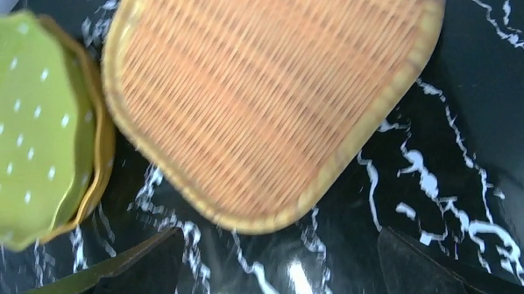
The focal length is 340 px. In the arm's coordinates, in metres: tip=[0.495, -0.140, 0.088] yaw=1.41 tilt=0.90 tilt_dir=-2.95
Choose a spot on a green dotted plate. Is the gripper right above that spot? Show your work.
Green dotted plate: pixel (47, 128)
Where the gripper would land: (330, 216)
Error right in the image ~ -0.234 m
Error up in the image ~ 0.068 m
Image right, in the arm's axes = (cos(yaw), sin(yaw)) = (cos(1.41), sin(1.41)) = (0.160, 0.987)
Image up, in the arm's axes = (-sin(yaw), cos(yaw)) = (-0.987, 0.160)
Move = error right * image right + error up * image up = -0.234 * (0.160, 0.987) + 0.068 * (-0.987, 0.160) = (-0.105, -0.220) m
New position = tip + move = (0.495, -0.140) + (-0.105, -0.220) = (0.390, -0.360) m
Length of the move = sqrt((-0.105)**2 + (-0.220)**2) = 0.244 m
Lined up (within 0.02 m)? 0.244 >= 0.02, so no
